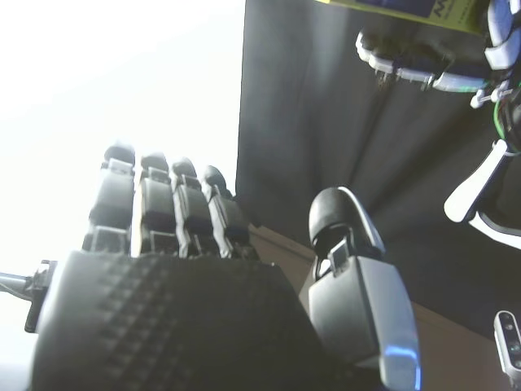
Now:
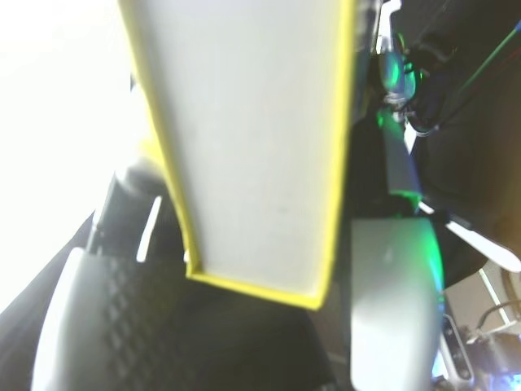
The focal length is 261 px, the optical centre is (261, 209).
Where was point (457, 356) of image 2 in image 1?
[516, 349]
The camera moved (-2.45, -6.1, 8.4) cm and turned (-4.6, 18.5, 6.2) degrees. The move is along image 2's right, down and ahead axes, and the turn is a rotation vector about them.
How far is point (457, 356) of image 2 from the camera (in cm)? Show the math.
In image 1: (516, 349)
Lens distortion: too large to triangulate
Depth ≈ 28.0 cm
